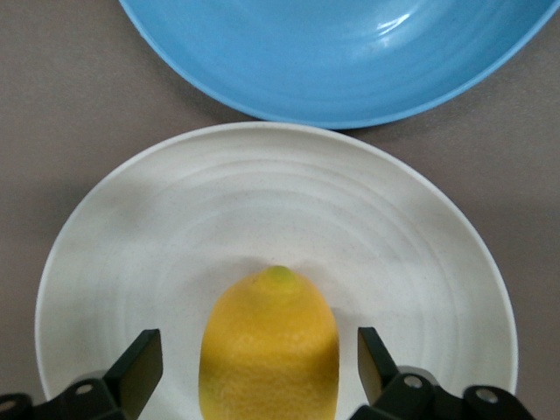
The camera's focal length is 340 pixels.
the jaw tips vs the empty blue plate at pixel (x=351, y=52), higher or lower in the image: lower
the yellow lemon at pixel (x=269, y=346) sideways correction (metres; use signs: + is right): 0.005
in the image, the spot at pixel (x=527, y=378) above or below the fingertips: below
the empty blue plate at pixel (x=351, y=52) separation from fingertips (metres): 0.138
